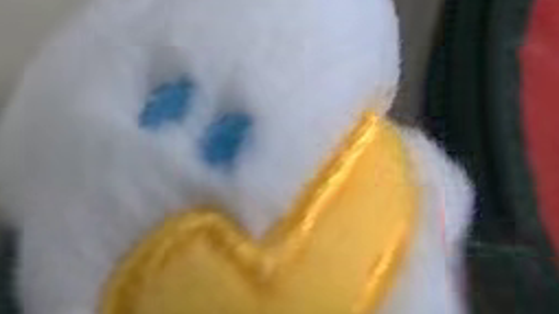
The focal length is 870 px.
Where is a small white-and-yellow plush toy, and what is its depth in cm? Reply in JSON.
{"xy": [231, 264], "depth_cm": 6.9}
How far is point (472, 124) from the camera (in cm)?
11.5
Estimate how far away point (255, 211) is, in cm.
7.0
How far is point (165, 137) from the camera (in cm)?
7.3
